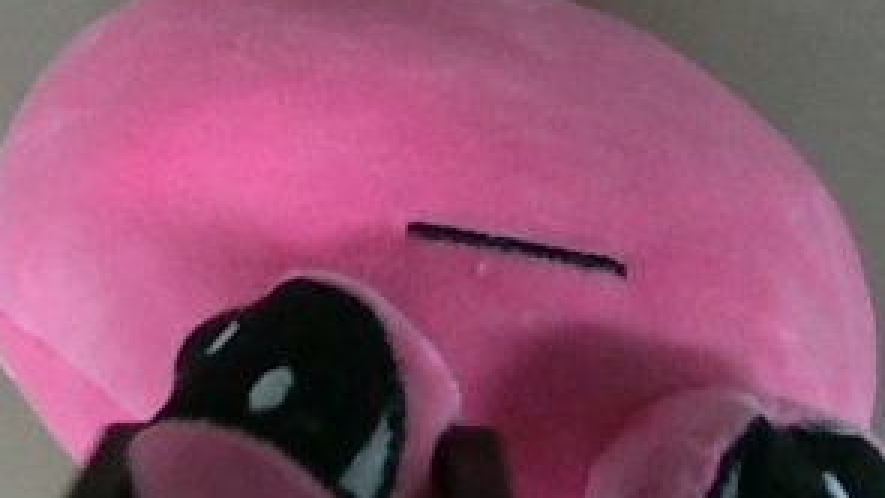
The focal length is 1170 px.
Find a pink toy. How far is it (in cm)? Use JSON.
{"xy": [322, 208], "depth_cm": 18.2}
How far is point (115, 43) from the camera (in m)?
0.22
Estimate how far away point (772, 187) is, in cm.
19.1
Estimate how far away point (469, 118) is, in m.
0.18
